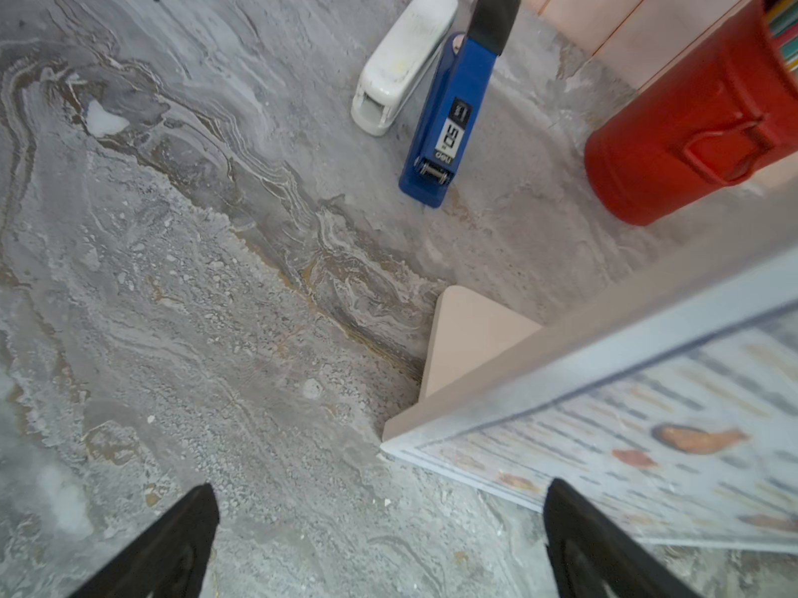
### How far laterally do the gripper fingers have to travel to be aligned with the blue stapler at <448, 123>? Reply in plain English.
It's 0.042 meters right.

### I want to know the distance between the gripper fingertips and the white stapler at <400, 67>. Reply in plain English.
I estimate 0.213 meters.

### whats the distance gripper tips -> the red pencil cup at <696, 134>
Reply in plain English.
0.275 meters from the fingertips.

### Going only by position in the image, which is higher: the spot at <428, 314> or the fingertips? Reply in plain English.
In the image, the spot at <428, 314> appears higher than the fingertips.

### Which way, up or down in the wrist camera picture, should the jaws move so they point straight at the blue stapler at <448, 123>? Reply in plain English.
Move up in the image.

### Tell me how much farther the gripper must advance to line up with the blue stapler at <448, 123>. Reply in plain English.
Close to 0.163 meters.

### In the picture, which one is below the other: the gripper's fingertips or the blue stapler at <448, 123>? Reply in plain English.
The gripper's fingertips appear below the blue stapler at <448, 123> in the picture.

